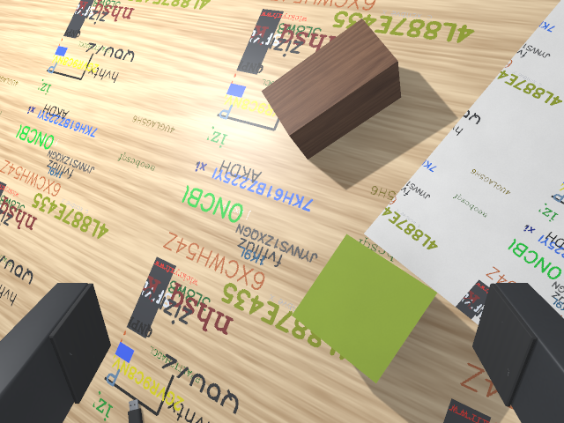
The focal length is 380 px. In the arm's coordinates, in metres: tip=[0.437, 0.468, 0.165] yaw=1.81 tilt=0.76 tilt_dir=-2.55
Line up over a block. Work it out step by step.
Block: at (363, 307)
Going straight down, the gripper lands at: (351, 310)
Offset right in the image ≈ 0.007 m
Offset up in the image ≈ 0.001 m
Image right, in the arm's axes = (cos(yaw), sin(yaw)) = (cos(1.81), sin(1.81)) = (-0.237, 0.972)
Image up, in the arm's axes = (-sin(yaw), cos(yaw)) = (-0.972, -0.237)
Move = offset right × image right + offset up × image up = 0.007 × (-0.237, 0.972) + 0.001 × (-0.972, -0.237) = (-0.003, 0.007) m
Goal = tip + move = (0.437, 0.468) + (-0.003, 0.007) = (0.434, 0.475) m
Length of the move = √((-0.003)² + 0.007²) = 0.008 m
Lined up already (within 0.02 m)? 0.008 < 0.02, so yes
